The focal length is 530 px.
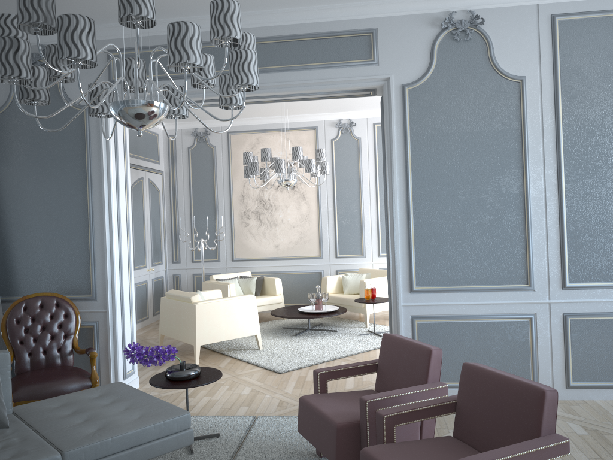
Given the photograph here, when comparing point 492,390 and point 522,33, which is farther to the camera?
point 522,33

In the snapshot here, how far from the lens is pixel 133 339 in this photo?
415 cm

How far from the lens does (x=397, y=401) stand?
7.87ft

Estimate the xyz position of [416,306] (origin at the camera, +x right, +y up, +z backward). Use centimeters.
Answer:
(76, -59, -366)

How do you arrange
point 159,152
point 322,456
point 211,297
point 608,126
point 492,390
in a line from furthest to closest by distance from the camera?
point 159,152, point 211,297, point 608,126, point 322,456, point 492,390

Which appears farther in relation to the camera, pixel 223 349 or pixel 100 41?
pixel 223 349

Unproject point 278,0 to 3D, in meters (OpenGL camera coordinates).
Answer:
(-0.19, 1.47, -3.54)

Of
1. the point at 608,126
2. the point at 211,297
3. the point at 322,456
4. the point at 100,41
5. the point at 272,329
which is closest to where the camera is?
the point at 322,456

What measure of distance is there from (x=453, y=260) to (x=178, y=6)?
8.33 ft

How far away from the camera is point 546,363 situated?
356 centimetres

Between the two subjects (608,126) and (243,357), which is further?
(243,357)

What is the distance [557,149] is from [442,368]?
5.48 ft

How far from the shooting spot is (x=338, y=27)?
3719mm

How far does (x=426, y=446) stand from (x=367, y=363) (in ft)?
2.77

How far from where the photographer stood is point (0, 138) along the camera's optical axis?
401cm

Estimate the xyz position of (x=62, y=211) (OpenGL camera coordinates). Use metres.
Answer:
(-1.82, 0.07, -3.96)

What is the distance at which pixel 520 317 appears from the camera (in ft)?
11.7

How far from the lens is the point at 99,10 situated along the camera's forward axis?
11.8 ft

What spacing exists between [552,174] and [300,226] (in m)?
4.26

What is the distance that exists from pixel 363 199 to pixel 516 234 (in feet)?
12.5

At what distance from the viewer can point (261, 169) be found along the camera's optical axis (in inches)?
251

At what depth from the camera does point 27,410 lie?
105 inches

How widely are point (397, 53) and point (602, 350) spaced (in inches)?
95.5
